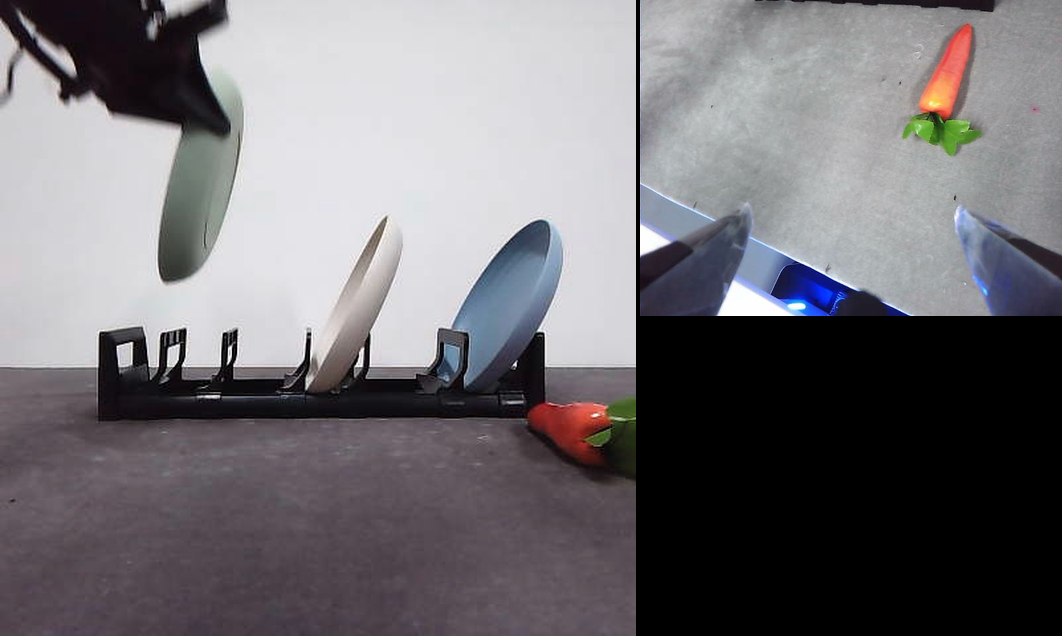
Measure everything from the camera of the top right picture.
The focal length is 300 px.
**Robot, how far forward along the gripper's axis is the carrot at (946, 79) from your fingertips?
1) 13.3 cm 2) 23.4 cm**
2) 23.4 cm

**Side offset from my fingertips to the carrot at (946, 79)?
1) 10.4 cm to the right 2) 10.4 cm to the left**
1) 10.4 cm to the right

